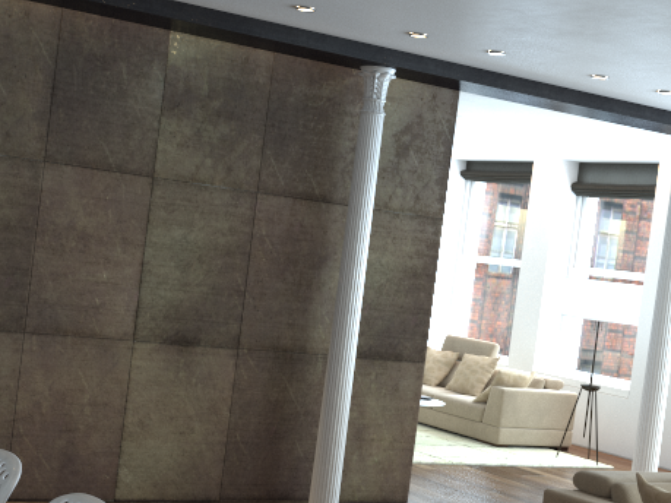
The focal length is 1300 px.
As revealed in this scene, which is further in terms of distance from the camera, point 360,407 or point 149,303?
point 360,407

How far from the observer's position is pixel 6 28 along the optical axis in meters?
7.21

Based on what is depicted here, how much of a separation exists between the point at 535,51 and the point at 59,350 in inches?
130

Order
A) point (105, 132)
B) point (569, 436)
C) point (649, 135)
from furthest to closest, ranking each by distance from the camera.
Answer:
point (569, 436), point (649, 135), point (105, 132)

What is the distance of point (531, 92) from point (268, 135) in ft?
6.20

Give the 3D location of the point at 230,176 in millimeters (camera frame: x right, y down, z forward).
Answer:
(-662, -473, 8131)

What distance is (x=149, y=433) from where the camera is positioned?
312 inches

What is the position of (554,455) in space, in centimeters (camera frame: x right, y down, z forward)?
(208, 195, 1269)

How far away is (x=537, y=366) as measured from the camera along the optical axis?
14.5 metres

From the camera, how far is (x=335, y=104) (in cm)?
856

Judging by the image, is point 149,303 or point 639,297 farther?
point 639,297

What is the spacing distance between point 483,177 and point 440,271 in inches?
49.0

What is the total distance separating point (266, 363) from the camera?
27.5ft

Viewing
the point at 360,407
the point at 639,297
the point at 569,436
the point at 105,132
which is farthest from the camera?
the point at 569,436

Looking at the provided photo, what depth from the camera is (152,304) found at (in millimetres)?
7875

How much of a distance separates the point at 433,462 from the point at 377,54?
4.29 m

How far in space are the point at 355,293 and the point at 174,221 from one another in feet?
4.23

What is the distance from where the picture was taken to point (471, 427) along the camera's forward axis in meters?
13.0

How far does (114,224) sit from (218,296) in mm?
864

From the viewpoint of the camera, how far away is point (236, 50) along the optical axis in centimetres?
809

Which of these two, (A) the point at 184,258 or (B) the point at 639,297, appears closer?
(A) the point at 184,258

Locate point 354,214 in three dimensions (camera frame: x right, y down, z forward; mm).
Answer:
(115, -238, 8387)

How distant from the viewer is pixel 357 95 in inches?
341
